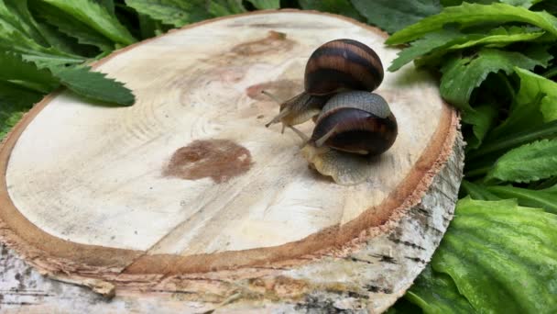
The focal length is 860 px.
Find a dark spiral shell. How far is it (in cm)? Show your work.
Pixel: (356, 123)
Edges: (317, 120), (397, 127)
Span in pixels = sqrt((397 - 317)^2 + (127 - 120)^2) = 80 px
Physical span: about 3.3 cm
Distance = focal length * physical span / span in pixels = 860 * 3.3 / 80 = 35.5 cm
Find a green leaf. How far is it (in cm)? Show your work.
Pixel: (460, 41)
Edges: (394, 60), (542, 32)
Span in pixels = sqrt((542 - 394)^2 + (60 - 32)^2) = 151 px
Physical span: about 7.8 cm
Distance = focal length * physical span / span in pixels = 860 * 7.8 / 151 = 44.4 cm
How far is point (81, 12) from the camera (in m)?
0.537
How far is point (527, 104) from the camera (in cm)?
44.5
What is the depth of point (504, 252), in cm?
36.9
